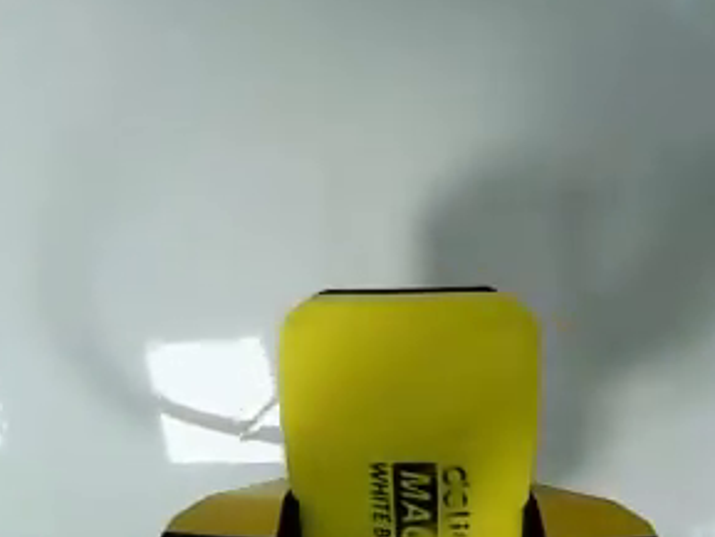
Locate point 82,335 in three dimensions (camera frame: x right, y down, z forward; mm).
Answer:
(-110, 26, 187)

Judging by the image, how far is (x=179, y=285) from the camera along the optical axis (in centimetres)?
17.9

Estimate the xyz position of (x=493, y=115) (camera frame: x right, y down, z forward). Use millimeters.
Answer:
(43, -50, 160)

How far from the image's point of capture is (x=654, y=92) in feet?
0.494

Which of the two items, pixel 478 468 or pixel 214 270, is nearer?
pixel 478 468

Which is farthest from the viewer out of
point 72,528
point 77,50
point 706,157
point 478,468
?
point 72,528

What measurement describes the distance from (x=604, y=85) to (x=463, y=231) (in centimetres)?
7.0

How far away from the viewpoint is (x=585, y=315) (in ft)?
0.528

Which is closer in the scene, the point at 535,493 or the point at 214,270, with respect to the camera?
the point at 535,493

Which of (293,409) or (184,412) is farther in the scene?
(184,412)

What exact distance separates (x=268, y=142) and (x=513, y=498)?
0.438ft

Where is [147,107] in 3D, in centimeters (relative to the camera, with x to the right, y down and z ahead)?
(-7.9, -5.9, 17.6)

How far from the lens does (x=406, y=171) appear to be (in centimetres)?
16.5

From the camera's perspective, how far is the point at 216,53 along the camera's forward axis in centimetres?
17.1

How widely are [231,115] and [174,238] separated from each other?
0.156 feet

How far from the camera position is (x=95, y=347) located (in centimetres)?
18.7

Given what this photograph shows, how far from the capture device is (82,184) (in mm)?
182

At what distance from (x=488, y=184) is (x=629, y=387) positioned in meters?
0.086

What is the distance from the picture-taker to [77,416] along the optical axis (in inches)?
7.54

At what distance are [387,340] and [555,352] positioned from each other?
0.100m

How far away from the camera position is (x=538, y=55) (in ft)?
0.511

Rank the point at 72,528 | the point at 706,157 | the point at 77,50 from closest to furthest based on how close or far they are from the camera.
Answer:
1. the point at 706,157
2. the point at 77,50
3. the point at 72,528

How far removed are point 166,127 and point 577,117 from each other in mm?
143
